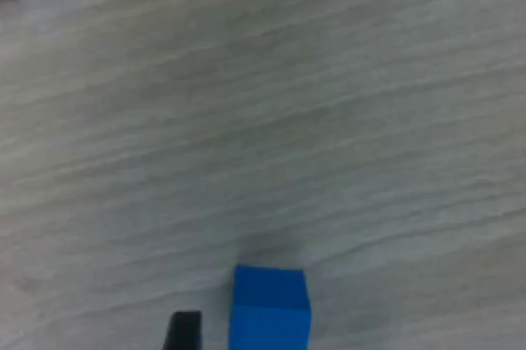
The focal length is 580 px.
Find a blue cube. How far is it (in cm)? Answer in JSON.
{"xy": [271, 306], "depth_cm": 19.0}
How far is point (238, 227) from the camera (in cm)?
21.0
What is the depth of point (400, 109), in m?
0.199
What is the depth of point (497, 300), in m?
0.215
